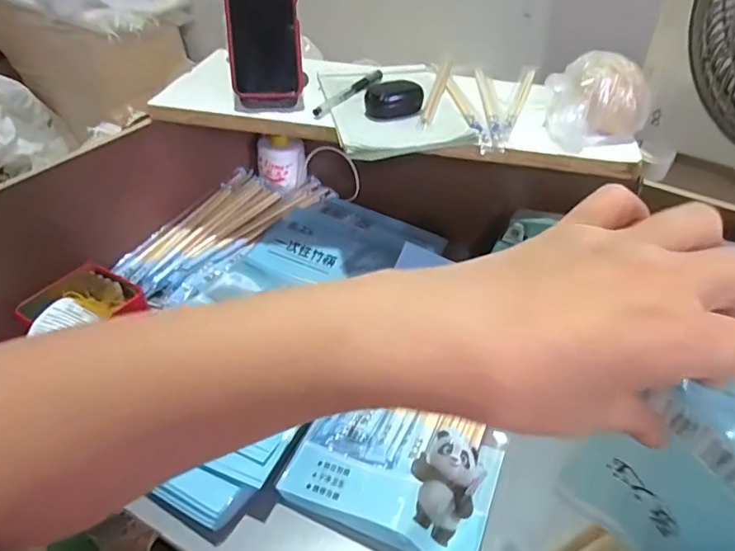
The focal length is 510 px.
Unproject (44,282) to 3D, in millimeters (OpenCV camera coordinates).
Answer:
(-356, 8, 594)

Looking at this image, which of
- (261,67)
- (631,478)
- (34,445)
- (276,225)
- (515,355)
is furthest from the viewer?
(276,225)

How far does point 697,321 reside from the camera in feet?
0.521

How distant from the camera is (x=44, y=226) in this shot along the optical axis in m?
0.561

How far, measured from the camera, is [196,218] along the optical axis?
27.66 inches

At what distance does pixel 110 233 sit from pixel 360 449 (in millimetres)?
400

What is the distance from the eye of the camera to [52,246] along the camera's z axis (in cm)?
58.1

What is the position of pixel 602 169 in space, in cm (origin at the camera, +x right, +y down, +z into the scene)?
(26.0, -11.7, 54.4)

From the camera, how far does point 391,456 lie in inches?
18.05

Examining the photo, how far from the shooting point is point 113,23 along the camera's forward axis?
110.1cm

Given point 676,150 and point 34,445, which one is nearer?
point 34,445

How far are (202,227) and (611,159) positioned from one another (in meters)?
0.514

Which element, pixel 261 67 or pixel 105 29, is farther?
pixel 105 29

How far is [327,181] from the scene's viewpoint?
0.799 metres

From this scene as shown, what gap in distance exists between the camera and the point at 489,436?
1.648 feet

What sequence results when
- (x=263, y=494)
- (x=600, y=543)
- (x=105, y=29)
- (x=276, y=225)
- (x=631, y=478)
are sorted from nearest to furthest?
(x=631, y=478), (x=600, y=543), (x=263, y=494), (x=276, y=225), (x=105, y=29)

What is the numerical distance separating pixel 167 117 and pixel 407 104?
28.3 centimetres

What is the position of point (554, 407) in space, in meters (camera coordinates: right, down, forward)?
(0.061, 0.042, 0.160)

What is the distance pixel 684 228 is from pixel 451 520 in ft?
1.148

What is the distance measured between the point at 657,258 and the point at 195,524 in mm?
396

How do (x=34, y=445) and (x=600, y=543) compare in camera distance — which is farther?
(x=600, y=543)

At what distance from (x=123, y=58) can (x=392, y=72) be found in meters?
0.785

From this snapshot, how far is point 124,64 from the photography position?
1.181m
